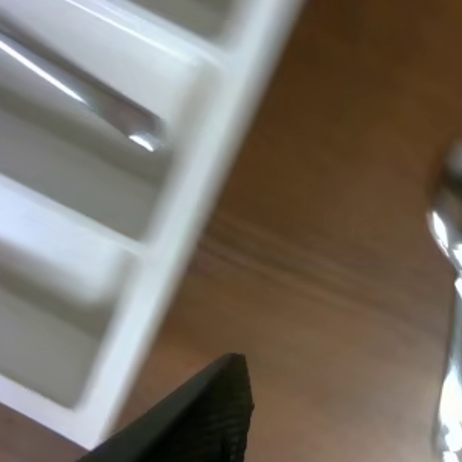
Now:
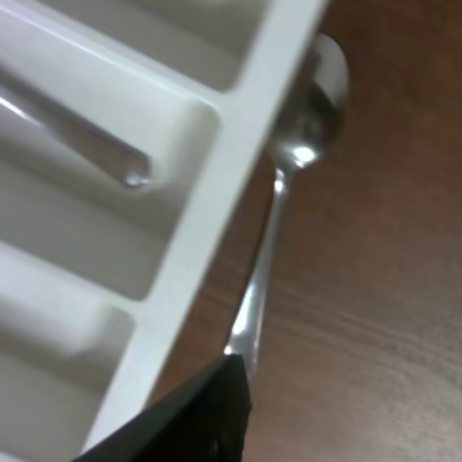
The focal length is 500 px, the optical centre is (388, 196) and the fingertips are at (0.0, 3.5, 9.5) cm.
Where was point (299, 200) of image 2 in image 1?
[291, 156]
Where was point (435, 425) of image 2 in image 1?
[427, 386]
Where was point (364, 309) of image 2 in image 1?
[354, 263]
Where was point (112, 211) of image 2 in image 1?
[123, 165]
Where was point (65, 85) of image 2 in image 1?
[86, 52]
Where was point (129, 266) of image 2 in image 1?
[137, 213]
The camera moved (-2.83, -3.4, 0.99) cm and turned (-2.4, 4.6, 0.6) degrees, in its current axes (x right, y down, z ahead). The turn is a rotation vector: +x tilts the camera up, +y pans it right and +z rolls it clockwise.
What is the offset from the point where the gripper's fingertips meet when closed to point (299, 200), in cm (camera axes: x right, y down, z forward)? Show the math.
In image 1: (291, 156)
Lens distortion: small
Without the rotation = (291, 156) rotated by (2.4, -4.6, -0.6) degrees = (248, 135)
Parallax in y = 135 − 200 = -65 px
Pixels from centre = 135 − 196 = -61 px
Depth = (focal length × move down − pixels from centre × move ahead) / parallax = (500 × (-3.4) − (-61) × 0.99) / (-65) = (-1700 − (-60.39)) / (-65) = -1639.61 / (-65) = 25.2 cm
Right of the camera = (x − centre x) × depth / focal length = (299 − 388) × 25.2 / 500 = -4.5 cm
Down from the camera = (y − centre y) × depth / focal length = (200 − 196) × 25.2 / 500 = 0.2 cm
From the fingertips = (right, down, depth) − fingertips = (-4.5, 0.2, 25.2) − (0.0, 3.5, 9.5) = (-4.5, -3.3, 15.7) cm
Between the fingers? no
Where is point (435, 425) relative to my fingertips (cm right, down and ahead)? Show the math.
In image 1: (427, 386)
Lens distortion: small
Without the rotation = (427, 386) rotated by (2.4, -4.6, -0.6) degrees = (388, 362)
Parallax in y = 362 − 425 = -63 px
Pixels from centre = 362 − 196 = 166 px
Depth = (focal length × move down − pixels from centre × move ahead) / parallax = (500 × (-3.4) − 166 × 0.99) / (-63) = (-1700 − 164.34) / (-63) = -1864.34 / (-63) = 29.6 cm
Right of the camera ≈ 2.8 cm
Down from the camera ≈ 13.7 cm
From the fingertips = (right, down, depth) − fingertips = (2.8, 13.7, 29.6) − (0.0, 3.5, 9.5) = (2.8, 10.2, 20.1) cm
Between the fingers? no
